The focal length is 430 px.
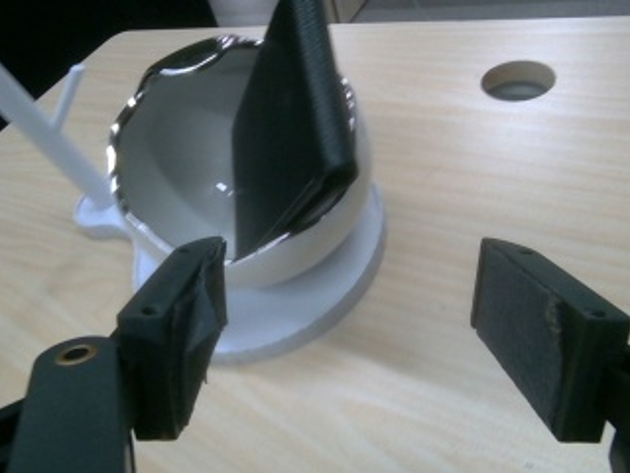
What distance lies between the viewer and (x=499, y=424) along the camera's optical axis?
0.616 feet

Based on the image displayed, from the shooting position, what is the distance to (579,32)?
33.4 cm

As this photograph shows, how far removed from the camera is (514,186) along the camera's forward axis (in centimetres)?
26.2

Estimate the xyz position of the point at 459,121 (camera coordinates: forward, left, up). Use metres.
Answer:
(0.309, -0.104, 0.083)

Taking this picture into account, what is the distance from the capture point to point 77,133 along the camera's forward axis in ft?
1.494

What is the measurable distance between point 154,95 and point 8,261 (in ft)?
0.773

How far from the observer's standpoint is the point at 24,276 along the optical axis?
33.4cm

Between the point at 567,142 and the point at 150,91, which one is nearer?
the point at 150,91

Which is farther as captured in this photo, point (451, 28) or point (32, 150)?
point (32, 150)

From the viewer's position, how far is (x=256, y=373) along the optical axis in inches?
9.14

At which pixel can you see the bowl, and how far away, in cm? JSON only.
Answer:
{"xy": [180, 148], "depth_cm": 24.3}

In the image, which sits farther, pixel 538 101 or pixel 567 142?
pixel 538 101

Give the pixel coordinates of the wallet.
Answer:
(292, 119)

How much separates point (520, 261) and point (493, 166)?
20.8 centimetres

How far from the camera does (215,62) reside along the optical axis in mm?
210

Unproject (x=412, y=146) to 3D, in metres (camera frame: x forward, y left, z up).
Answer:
(0.305, -0.069, 0.064)

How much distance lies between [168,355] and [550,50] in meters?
0.370

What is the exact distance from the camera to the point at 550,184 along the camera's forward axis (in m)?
0.256

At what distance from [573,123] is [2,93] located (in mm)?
363
